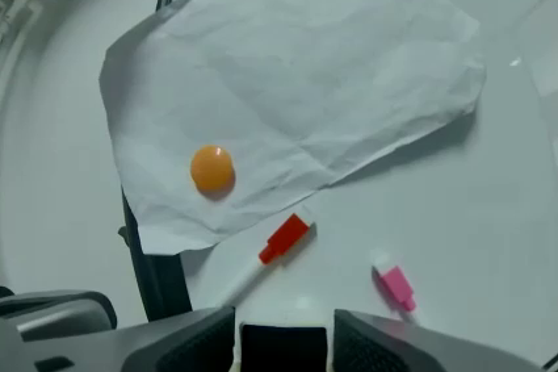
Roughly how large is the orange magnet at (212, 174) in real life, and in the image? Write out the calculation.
Real span ≈ 3.0 cm
Edge pixels: (212, 145), (212, 191)
Span in the image = 191 − 145 = 46 px
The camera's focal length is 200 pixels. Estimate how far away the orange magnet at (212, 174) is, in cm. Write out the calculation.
Distance = focal length × real span / span in the image = 200 × 3.0 / 46 = 13.0 cm
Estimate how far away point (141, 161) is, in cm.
12.8
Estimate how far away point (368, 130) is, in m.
0.11
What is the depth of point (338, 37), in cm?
10.7
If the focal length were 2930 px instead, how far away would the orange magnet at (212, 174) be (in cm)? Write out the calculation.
Distance = focal length × real span / span in the image = 2930 × 3.0 / 46 = 191.1 cm
